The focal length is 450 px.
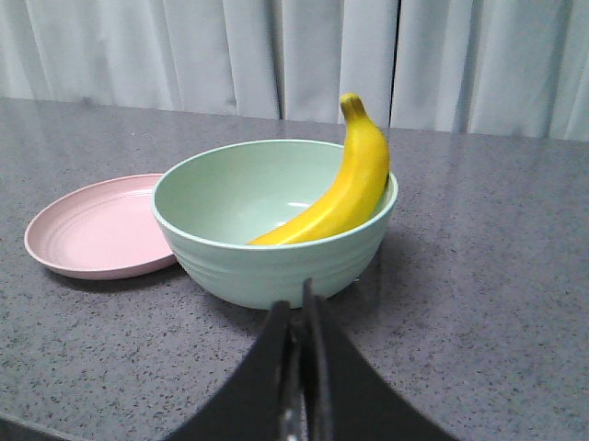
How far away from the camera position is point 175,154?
695mm

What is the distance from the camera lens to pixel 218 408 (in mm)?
69

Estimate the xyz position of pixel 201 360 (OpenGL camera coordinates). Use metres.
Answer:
(-0.066, -0.110, -0.333)

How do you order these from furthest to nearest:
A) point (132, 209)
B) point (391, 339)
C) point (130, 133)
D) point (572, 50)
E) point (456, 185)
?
point (130, 133), point (572, 50), point (456, 185), point (132, 209), point (391, 339)

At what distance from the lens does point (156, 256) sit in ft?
1.456

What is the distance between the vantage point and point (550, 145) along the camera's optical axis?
68.2cm

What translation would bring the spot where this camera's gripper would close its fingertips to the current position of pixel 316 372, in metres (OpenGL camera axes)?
(0.001, 0.003, 0.035)

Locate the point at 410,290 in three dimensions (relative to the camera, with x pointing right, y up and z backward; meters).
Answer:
(0.104, -0.071, -0.396)

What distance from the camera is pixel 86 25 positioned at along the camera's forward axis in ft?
2.849

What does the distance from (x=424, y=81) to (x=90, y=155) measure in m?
0.536

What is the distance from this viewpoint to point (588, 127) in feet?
2.244

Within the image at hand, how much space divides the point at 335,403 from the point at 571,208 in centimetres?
54.3

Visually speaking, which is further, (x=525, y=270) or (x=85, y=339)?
(x=525, y=270)

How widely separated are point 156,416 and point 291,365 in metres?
0.252

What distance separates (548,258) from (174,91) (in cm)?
70.5

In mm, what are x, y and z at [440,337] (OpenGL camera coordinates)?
(113, -97, -347)

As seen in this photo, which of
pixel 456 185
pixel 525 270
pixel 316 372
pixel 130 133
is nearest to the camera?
pixel 316 372

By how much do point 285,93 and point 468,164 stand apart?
34.5 cm

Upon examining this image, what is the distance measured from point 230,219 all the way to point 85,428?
0.713 ft

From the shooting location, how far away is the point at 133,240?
47.4cm

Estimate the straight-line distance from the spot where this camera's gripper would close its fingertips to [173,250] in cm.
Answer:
23.6

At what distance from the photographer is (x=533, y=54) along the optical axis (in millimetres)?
657

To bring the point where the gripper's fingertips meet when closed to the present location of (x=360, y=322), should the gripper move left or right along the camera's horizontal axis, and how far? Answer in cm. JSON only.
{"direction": "right", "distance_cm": 5.2}

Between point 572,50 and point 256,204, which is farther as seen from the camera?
point 572,50

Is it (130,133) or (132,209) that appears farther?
(130,133)

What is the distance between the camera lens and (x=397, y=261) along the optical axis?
43.6 cm

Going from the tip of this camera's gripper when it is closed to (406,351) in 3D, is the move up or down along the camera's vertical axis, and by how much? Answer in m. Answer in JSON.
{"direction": "down", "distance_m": 0.072}
